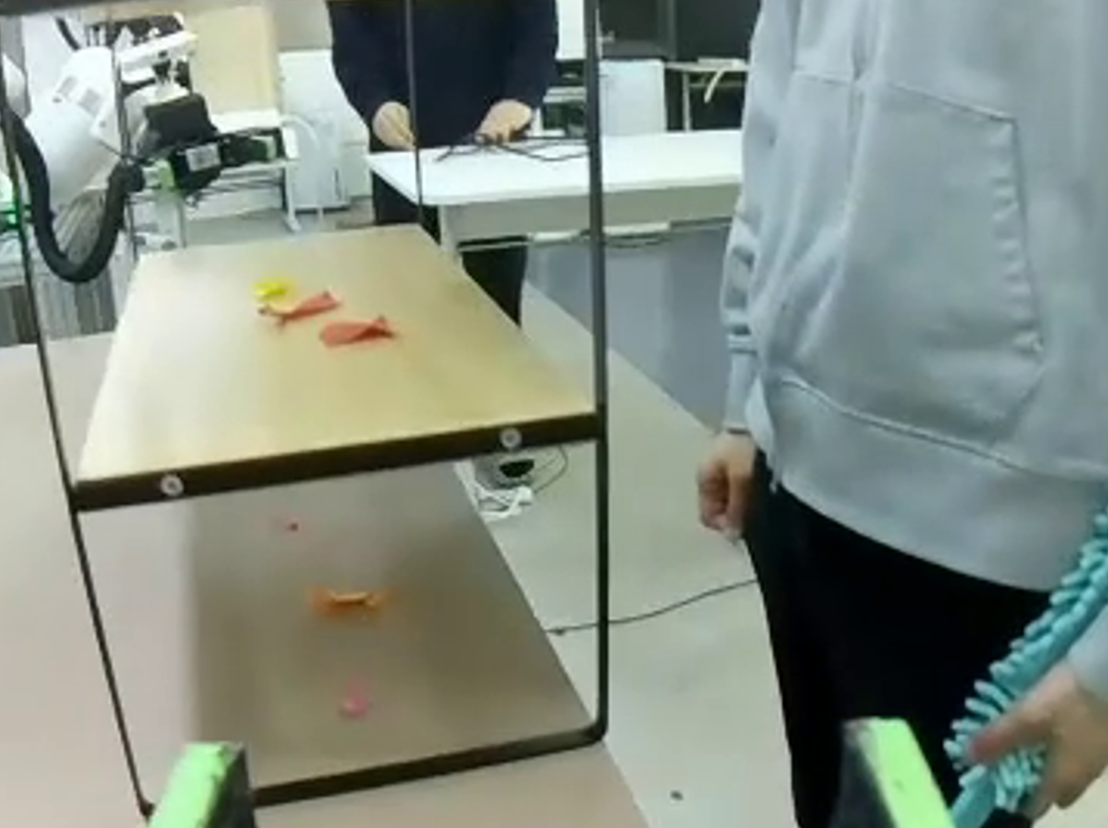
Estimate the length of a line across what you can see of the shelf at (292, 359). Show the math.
Physical size ≈ 20.2 cm
Opposite edges: (99, 386), (517, 328)
Size in the image = √((517 − 99)² + (386 − 328)²) = 422 px
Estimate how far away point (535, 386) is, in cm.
46.6
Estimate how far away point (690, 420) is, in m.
3.123
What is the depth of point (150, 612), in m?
0.625
